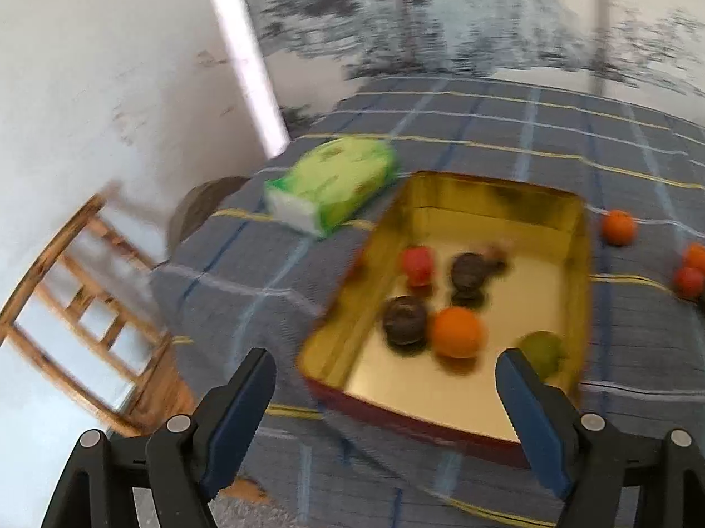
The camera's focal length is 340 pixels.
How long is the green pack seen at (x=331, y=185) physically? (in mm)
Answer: 163 millimetres
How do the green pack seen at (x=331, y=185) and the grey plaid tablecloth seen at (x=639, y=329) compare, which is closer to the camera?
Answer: the grey plaid tablecloth
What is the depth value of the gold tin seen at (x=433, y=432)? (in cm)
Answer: 18 centimetres
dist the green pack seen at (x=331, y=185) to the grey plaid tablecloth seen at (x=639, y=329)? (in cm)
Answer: 33 centimetres
